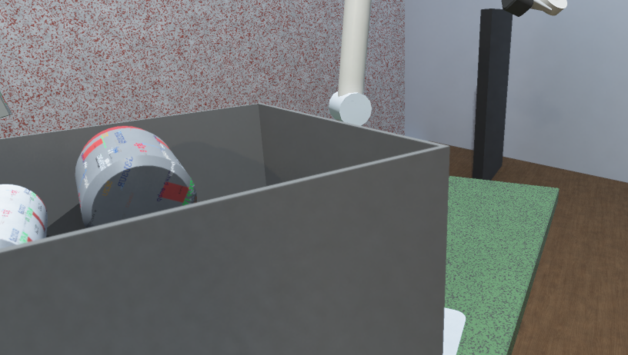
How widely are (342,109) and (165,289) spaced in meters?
0.576

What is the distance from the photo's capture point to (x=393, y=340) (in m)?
0.296

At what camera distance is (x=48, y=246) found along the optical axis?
176 millimetres

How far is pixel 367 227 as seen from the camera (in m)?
0.260

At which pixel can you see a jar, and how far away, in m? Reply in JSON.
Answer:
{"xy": [129, 177], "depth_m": 0.320}

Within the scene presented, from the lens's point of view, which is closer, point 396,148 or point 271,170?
point 396,148

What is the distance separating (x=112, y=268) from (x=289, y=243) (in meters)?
0.087

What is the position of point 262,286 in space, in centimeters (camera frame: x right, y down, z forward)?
(-2.7, 5.8, 23.2)

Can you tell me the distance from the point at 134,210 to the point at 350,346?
18.7 cm

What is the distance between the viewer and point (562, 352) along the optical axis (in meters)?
1.624

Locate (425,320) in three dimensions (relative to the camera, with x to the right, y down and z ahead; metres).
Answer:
(0.078, 0.100, 0.308)

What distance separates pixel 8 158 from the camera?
40.9 cm

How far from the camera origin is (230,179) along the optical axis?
0.528m

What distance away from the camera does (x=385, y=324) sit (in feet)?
0.944

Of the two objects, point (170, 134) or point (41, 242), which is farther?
point (170, 134)

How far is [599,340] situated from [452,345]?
1627 millimetres

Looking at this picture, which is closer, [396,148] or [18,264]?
[18,264]

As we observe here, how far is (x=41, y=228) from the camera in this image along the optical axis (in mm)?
280
